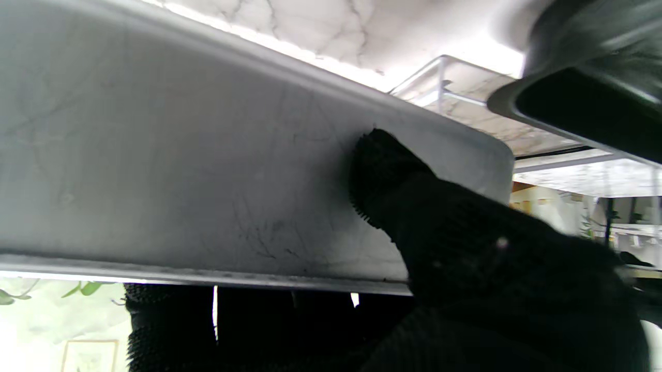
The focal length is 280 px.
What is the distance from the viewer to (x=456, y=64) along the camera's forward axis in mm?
253

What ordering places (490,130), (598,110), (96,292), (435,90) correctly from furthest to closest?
(96,292) → (490,130) → (435,90) → (598,110)

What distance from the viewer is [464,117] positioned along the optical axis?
0.37 m

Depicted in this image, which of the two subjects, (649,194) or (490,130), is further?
(649,194)

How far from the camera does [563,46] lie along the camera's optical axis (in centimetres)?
14.7

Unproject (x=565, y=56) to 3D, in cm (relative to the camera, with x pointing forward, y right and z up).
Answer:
(14.7, 12.7, 7.0)

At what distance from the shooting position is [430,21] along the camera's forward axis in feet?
0.67

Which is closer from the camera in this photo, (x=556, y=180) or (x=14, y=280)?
(x=14, y=280)

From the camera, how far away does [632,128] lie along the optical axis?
0.24 m

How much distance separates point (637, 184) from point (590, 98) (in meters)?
0.68

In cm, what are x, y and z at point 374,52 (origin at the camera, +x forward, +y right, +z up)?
(24.8, 4.4, 12.0)

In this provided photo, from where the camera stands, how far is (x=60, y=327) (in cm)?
54.1

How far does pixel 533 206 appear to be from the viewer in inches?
48.06

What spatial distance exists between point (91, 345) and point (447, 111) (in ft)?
2.52

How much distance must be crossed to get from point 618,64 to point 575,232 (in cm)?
140.3

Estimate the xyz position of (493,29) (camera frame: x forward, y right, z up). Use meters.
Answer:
(0.206, 0.124, 0.117)

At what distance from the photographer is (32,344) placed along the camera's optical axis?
52.4cm

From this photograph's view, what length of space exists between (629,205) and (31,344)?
293.8 centimetres

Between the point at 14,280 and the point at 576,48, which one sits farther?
the point at 14,280

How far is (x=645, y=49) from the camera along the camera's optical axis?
0.651ft

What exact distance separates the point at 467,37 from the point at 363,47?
0.267ft

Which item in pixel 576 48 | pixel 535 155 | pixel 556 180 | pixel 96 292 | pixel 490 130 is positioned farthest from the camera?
pixel 556 180

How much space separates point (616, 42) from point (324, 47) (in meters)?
0.19
